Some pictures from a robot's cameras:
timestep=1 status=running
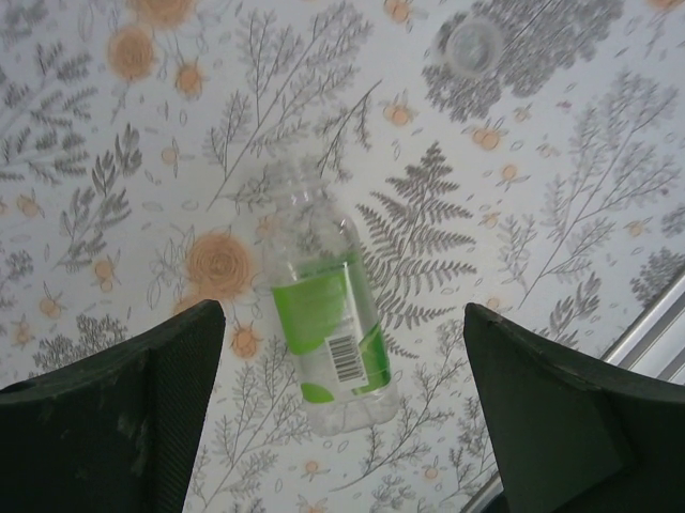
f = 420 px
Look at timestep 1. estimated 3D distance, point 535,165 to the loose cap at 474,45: 3.3 inches.
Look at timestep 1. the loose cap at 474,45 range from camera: 10.2 inches.
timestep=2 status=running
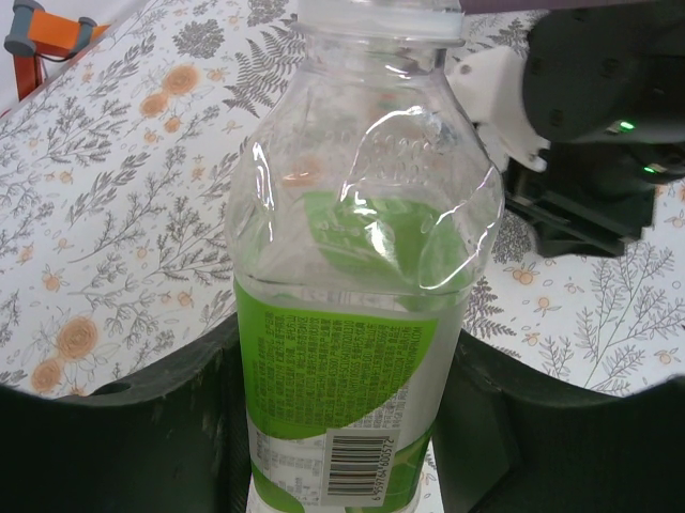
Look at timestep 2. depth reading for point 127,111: 18.2 inches.
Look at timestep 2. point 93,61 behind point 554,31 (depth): 12.7 inches.
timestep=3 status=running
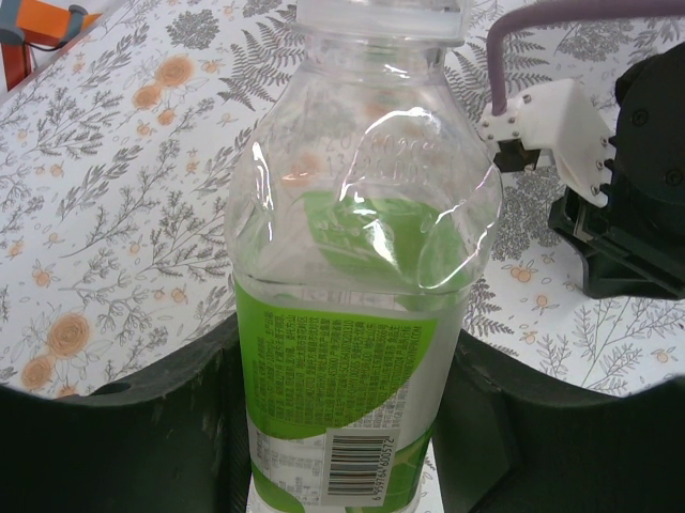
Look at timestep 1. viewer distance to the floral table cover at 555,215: 10.9 inches.
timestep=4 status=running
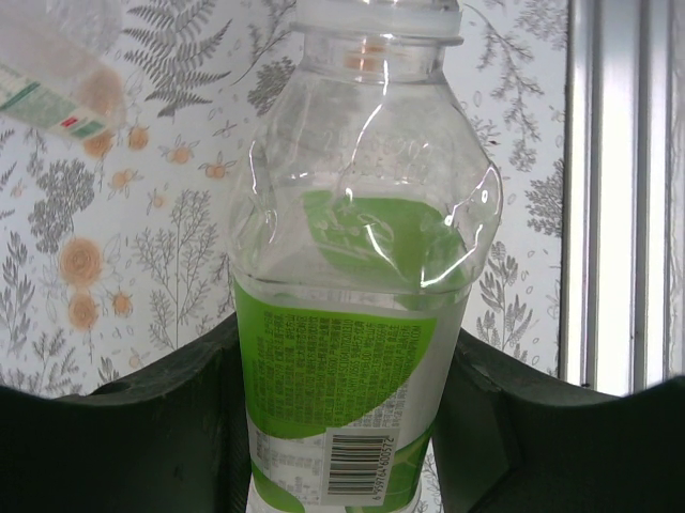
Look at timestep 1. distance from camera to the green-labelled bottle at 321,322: 9.0 inches.
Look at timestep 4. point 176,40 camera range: 13.7 inches.
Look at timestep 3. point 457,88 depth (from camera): 16.3 inches.
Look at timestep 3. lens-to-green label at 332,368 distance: 3.4 inches.
